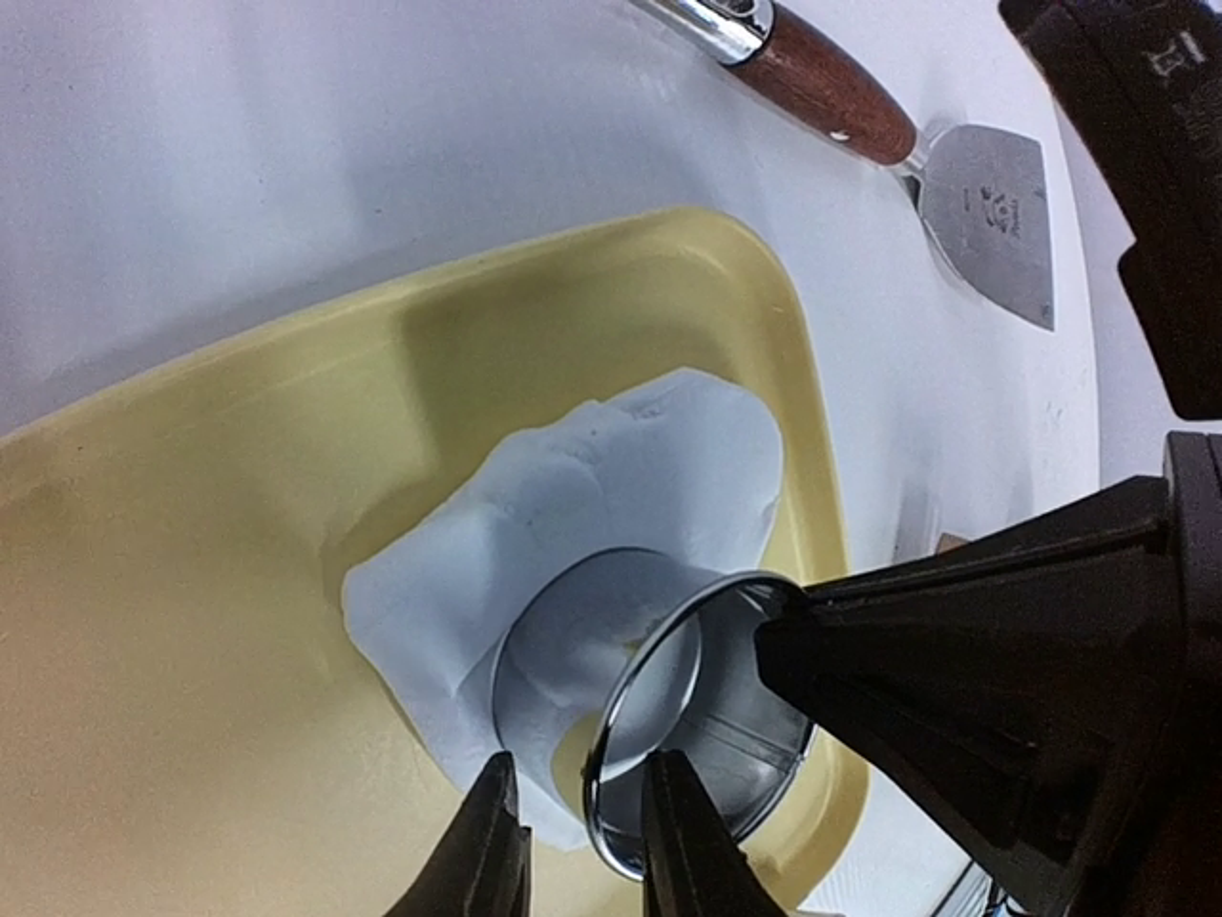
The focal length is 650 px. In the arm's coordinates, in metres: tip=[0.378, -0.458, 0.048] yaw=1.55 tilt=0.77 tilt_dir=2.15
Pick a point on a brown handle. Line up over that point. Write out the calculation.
Brown handle: pixel (799, 71)
Spot straight below the gripper: (596, 775)
Offset right in the image ≈ 0.079 m
Offset up in the image ≈ 0.148 m
Image right, in the arm's axes = (cos(yaw), sin(yaw)) = (cos(1.55), sin(1.55)) = (0.021, 1.000)
Image up, in the arm's axes = (-sin(yaw), cos(yaw)) = (-1.000, 0.021)
Move = offset right × image right + offset up × image up = 0.079 × (0.021, 1.000) + 0.148 × (-1.000, 0.021) = (-0.146, 0.082) m
Target = tip + move = (0.378, -0.458) + (-0.146, 0.082) = (0.232, -0.376) m
Length of the move = √((-0.146)² + 0.082²) = 0.167 m
Lined up before the move (within 0.02 m)? 0.167 ≥ 0.02, so no
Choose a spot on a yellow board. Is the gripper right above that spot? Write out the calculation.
Yellow board: pixel (210, 759)
Spot straight below the gripper: (596, 775)
Offset right in the image ≈ -0.055 m
Offset up in the image ≈ -0.003 m
Image right, in the arm's axes = (cos(yaw), sin(yaw)) = (cos(1.55), sin(1.55)) = (0.021, 1.000)
Image up, in the arm's axes = (-sin(yaw), cos(yaw)) = (-1.000, 0.021)
Move = offset right × image right + offset up × image up = -0.055 × (0.021, 1.000) + (-0.003) × (-1.000, 0.021) = (0.002, -0.055) m
Target = tip + move = (0.378, -0.458) + (0.002, -0.055) = (0.380, -0.513) m
Length of the move = √(0.002² + (-0.055)²) = 0.055 m
Lined up (within 0.02 m)? 0.055 ≥ 0.02, so no
